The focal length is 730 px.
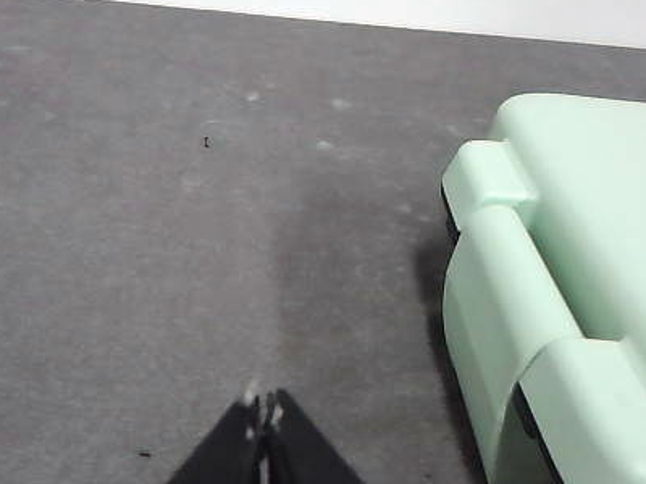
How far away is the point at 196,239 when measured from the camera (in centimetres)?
36.3

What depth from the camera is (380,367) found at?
0.306m

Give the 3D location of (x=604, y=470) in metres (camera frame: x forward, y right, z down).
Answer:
(0.181, 0.067, 0.054)

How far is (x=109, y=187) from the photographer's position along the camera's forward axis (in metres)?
0.393

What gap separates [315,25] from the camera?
2.236 feet

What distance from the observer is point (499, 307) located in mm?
244

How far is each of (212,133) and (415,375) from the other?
0.755ft

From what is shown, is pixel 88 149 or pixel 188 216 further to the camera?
pixel 88 149

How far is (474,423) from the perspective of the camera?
266 millimetres

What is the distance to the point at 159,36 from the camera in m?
0.606

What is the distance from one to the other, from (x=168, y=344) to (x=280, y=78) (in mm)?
313

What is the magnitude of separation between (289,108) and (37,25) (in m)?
0.242

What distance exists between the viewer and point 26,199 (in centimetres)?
37.3

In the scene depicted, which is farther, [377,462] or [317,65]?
[317,65]

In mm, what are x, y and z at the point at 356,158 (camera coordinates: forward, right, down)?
(463, 21, -52)

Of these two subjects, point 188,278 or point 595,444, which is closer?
point 595,444

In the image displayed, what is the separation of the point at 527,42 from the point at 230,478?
685 millimetres

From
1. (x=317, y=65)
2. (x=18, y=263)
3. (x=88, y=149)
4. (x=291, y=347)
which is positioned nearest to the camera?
(x=291, y=347)

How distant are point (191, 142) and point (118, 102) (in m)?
0.075

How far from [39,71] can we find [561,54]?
45.7cm

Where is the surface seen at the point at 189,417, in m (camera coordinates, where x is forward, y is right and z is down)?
(0.269, -0.049, 0.065)

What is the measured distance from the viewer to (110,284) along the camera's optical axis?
325mm

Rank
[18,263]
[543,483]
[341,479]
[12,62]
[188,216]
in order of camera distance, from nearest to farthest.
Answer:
1. [341,479]
2. [543,483]
3. [18,263]
4. [188,216]
5. [12,62]
